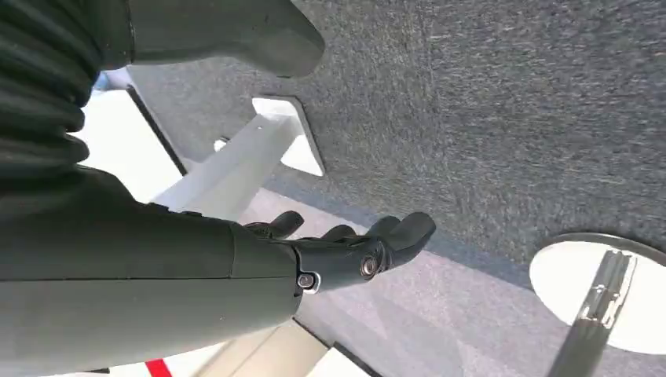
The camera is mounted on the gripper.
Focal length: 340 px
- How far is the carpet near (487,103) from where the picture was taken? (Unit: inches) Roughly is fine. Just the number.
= 26
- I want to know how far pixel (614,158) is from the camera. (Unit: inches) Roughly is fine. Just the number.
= 22
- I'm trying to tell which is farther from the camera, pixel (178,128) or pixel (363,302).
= pixel (178,128)
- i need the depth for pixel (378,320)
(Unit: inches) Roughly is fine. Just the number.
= 68
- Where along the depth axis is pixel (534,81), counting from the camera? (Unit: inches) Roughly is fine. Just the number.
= 23
